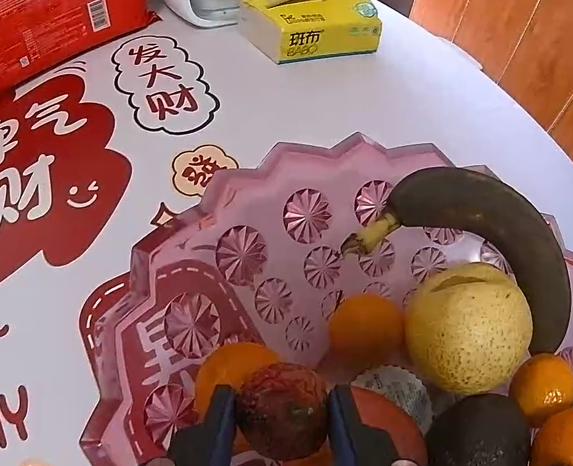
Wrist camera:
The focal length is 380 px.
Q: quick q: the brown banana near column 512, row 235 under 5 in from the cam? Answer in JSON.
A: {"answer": false}
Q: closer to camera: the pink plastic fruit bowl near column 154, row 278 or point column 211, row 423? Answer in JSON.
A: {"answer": "point column 211, row 423"}
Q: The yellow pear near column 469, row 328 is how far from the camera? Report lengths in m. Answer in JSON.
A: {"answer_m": 0.145}
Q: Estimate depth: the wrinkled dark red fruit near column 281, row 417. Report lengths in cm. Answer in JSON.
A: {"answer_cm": 10.1}
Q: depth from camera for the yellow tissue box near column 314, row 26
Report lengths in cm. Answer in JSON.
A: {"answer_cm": 35.2}
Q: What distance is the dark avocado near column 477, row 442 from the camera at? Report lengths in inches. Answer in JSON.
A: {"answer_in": 5.1}
